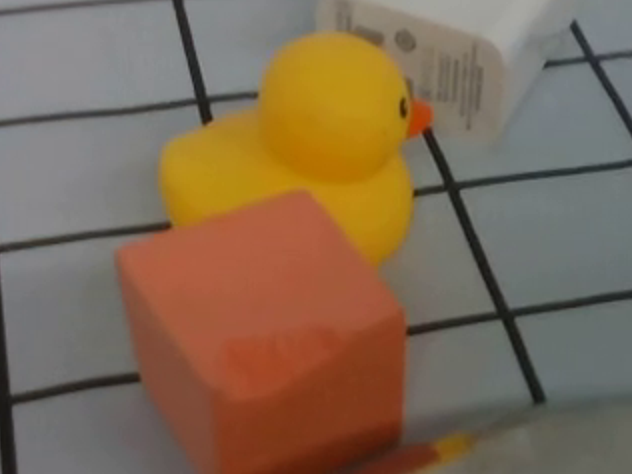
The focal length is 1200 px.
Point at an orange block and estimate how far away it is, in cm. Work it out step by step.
Position in the image: (269, 329)
Endpoints: (217, 218), (326, 471)
Size in the image = √((326 − 217)² + (471 − 218)²) = 275 px
Actual size ≈ 5.4 cm
Depth = focal length × actual size ÷ size in the image = 1200 × 5.4 ÷ 275 = 23.6 cm
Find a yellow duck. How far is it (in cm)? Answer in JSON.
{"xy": [331, 123], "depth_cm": 26.5}
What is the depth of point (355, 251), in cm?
23.3
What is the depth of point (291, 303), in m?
0.223
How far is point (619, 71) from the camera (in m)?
0.355
